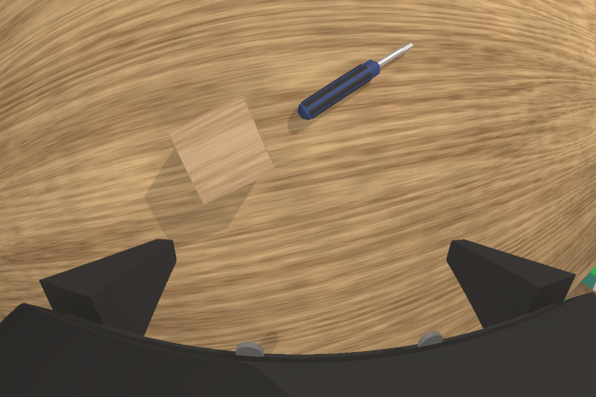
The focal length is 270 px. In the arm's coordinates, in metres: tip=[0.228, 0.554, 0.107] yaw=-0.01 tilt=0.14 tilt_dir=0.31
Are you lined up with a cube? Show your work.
Cube: at (222, 149)
Going straight down, the gripper lands at: (288, 191)
Offset right in the image ≈ -0.038 m
Offset up in the image ≈ 0.034 m
Image right, in the arm's axes = (cos(yaw), sin(yaw)) = (cos(-0.01), sin(-0.01)) = (1.000, -0.010)
Image up, in the arm's axes = (-sin(yaw), cos(yaw)) = (0.010, 1.000)
Move = offset right * image right + offset up * image up = -0.038 * (1.000, -0.010) + 0.034 * (0.010, 1.000) = (-0.038, 0.034) m
New position = tip + move = (0.228, 0.554) + (-0.038, 0.034) = (0.190, 0.588) m
Distance to move = sqrt((-0.038)^2 + 0.034^2) = 0.051 m
Lined up (within 0.02 m)? 0.051 >= 0.02, so no
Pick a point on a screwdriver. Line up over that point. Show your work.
Screwdriver: at (345, 85)
Going straight down, the gripper lands at: (288, 191)
Offset right in the image ≈ 0.033 m
Offset up in the image ≈ 0.070 m
Image right, in the arm's axes = (cos(yaw), sin(yaw)) = (cos(-0.01), sin(-0.01)) = (1.000, -0.010)
Image up, in the arm's axes = (-sin(yaw), cos(yaw)) = (0.010, 1.000)
Move = offset right * image right + offset up * image up = 0.033 * (1.000, -0.010) + 0.070 * (0.010, 1.000) = (0.034, 0.070) m
New position = tip + move = (0.228, 0.554) + (0.034, 0.070) = (0.262, 0.624) m
Distance to move = sqrt(0.034^2 + 0.070^2) = 0.078 m
Lined up before moving (within 0.02 m)? 0.078 >= 0.02, so no
